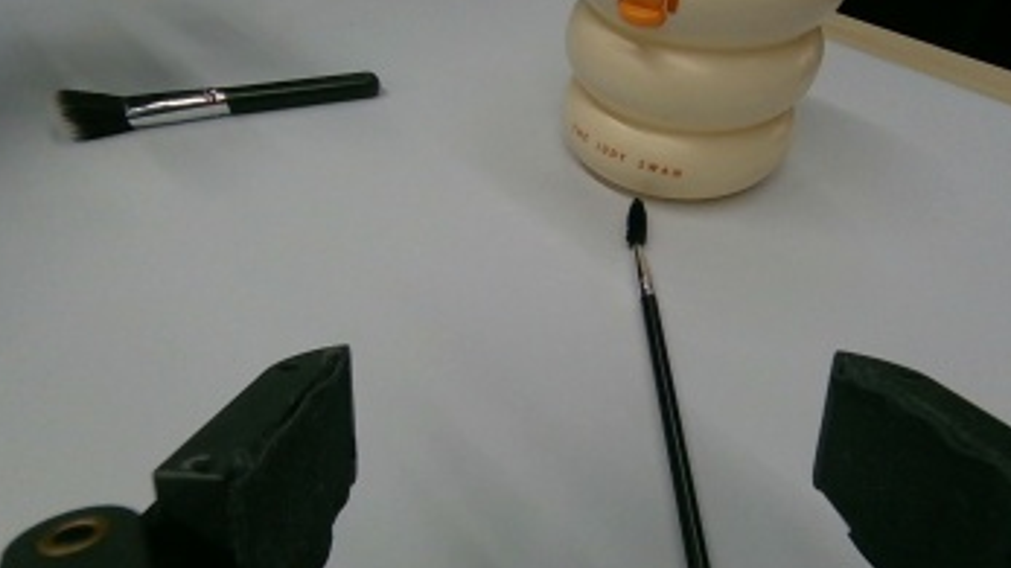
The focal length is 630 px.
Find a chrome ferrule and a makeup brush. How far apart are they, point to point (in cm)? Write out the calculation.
Chrome ferrule: at (152, 109), depth ≈ 30.0 cm
Makeup brush: at (100, 115), depth ≈ 29.3 cm
Gap in the image plane ≈ 2.1 cm
Depth gap = 30.0 - 29.3 = 0.7 cm
Total distance = √(gap in the image plane² + depth gap²) = √(2.1² + 0.7²) = 2.2 cm
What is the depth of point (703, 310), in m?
0.225
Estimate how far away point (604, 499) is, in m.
0.178
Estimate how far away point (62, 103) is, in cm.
28.9
